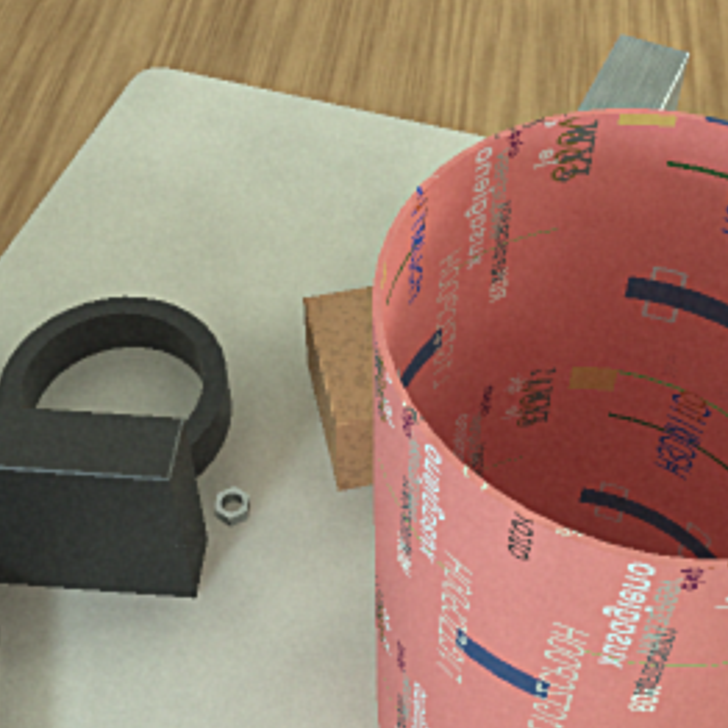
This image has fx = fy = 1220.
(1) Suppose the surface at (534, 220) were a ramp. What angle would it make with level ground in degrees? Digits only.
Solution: 90
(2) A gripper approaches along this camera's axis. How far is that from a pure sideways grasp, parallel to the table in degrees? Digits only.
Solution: 52
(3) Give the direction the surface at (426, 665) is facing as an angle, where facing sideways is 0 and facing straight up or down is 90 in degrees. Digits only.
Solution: 0
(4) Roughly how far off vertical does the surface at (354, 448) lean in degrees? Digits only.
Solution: 0
